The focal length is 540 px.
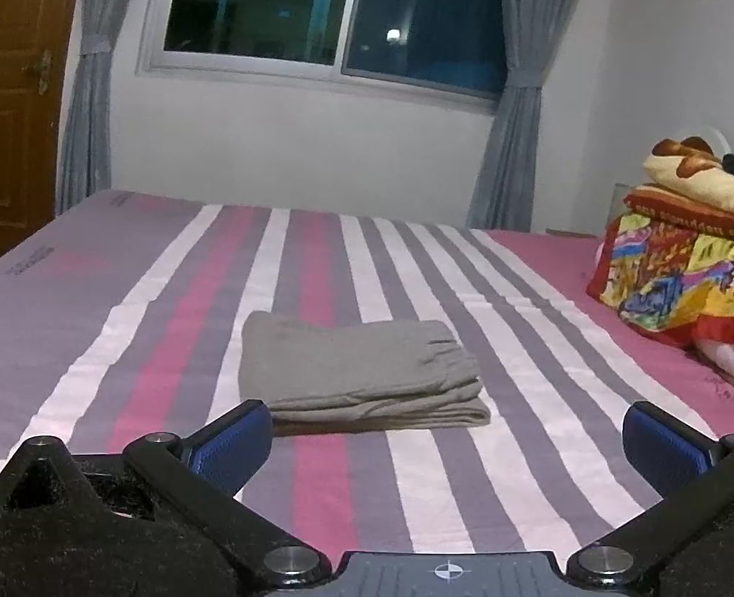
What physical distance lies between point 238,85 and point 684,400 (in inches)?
73.93

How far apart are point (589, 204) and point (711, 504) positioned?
245.8 cm

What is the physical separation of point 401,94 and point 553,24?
2.474 feet

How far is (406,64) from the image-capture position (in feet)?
6.91

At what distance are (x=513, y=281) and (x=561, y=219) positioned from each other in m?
1.39

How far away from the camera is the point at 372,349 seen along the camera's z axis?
2.268 ft

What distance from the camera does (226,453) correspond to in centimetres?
11.3

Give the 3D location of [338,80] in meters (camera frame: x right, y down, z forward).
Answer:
(-0.134, -0.871, 2.043)

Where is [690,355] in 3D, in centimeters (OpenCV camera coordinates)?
(62.9, 11.9, 91.2)

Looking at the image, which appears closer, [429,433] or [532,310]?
[429,433]

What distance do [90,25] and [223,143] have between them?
2.411 feet

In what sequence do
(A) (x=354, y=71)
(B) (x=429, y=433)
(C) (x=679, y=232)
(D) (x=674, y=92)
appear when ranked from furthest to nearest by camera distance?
(A) (x=354, y=71)
(D) (x=674, y=92)
(C) (x=679, y=232)
(B) (x=429, y=433)

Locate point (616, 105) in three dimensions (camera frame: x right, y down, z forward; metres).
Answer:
(1.078, -0.853, 2.070)

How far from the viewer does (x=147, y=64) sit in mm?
1856

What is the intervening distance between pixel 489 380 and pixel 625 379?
24.4 centimetres

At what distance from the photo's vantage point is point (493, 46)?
2133 mm

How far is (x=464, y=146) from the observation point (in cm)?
221.0

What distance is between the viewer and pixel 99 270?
91.1 cm

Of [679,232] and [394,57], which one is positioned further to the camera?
[394,57]

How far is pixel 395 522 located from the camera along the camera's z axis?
18.12 inches

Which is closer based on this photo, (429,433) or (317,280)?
(429,433)

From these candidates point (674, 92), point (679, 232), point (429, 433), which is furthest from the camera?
point (674, 92)

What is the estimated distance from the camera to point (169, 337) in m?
0.73
